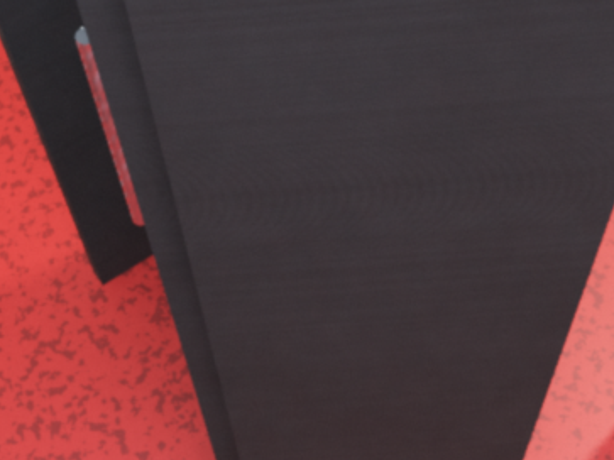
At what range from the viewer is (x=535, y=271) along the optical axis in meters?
0.409

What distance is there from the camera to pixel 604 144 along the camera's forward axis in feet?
1.121

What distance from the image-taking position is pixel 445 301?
426 millimetres

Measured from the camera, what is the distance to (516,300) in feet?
1.405

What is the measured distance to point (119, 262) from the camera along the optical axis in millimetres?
812

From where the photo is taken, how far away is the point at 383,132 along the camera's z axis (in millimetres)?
329
